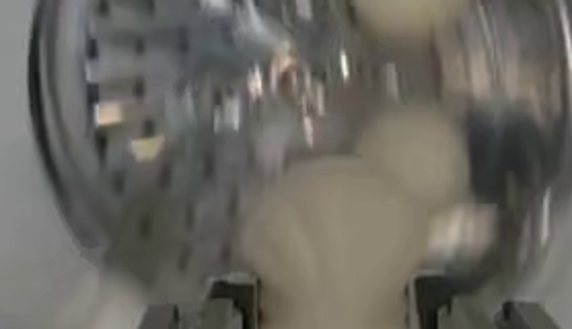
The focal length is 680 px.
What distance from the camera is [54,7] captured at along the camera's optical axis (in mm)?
338

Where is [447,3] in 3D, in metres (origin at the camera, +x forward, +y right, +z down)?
(0.398, 0.096, -0.096)

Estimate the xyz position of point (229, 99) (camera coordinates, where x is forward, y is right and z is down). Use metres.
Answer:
(0.381, -0.032, -0.037)

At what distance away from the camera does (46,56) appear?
33.8cm

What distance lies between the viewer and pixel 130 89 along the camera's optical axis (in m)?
0.359

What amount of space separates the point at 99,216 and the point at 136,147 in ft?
0.134

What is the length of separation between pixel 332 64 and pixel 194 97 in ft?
0.284

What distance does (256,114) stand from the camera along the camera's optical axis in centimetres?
38.7

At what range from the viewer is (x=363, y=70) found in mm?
411

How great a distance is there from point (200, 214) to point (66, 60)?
10.7cm

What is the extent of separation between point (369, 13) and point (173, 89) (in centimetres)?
12.5

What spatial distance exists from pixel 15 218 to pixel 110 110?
16.5cm

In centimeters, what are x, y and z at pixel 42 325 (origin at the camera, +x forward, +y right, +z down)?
(47.6, -16.8, 11.1)

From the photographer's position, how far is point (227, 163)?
0.379 meters

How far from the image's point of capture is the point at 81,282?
0.487 m

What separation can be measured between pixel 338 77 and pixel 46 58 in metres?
0.165

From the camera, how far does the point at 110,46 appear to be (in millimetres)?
355

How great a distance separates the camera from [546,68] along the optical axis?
401 mm
